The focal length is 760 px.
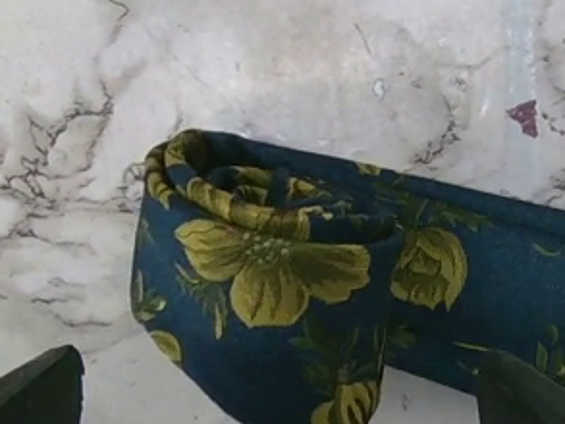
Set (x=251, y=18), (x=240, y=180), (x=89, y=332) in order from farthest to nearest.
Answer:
(x=89, y=332) > (x=251, y=18) > (x=240, y=180)

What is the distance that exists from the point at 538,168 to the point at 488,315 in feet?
0.131

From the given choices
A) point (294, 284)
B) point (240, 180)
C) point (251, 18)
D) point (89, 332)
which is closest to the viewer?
point (294, 284)

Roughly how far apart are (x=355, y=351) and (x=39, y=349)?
138 mm

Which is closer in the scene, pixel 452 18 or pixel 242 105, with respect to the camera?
pixel 452 18

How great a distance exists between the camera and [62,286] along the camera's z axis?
24.5 centimetres

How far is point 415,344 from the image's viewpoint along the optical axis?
0.655ft

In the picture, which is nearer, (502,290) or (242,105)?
(502,290)

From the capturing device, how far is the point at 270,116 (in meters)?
0.216

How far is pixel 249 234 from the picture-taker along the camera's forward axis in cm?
14.7

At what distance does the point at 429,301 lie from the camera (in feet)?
0.639

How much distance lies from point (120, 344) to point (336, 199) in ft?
0.327

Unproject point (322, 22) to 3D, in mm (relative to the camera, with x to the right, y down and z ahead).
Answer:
(11, -51, 208)

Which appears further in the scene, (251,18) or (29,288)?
(29,288)

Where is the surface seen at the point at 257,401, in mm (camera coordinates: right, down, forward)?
(-5, 39, 155)

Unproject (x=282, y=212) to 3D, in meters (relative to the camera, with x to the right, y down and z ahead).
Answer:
(0.000, 0.000, 0.147)

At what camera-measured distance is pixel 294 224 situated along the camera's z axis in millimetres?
145

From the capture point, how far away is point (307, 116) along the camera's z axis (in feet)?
0.696

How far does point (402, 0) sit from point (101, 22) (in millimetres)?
90

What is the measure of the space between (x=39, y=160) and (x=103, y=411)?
8.3 cm

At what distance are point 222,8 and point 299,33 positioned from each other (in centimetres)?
2.4

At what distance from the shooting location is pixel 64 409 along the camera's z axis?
0.138 meters

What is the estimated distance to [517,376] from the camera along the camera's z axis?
12.4 cm
